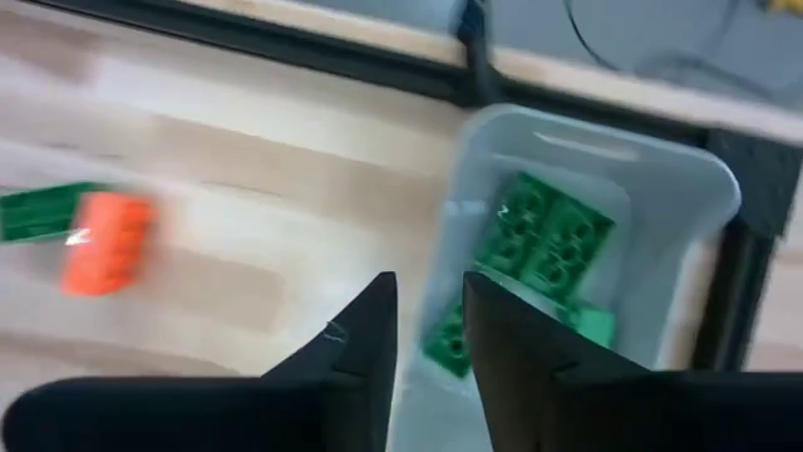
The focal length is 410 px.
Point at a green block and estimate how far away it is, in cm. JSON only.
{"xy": [38, 211], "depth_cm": 26.1}
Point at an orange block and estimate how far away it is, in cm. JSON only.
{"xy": [116, 215], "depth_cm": 25.1}
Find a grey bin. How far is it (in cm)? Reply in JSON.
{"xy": [654, 182], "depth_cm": 23.9}
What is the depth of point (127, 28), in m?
0.28
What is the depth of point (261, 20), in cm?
26.1
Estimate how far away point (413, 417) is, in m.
0.28
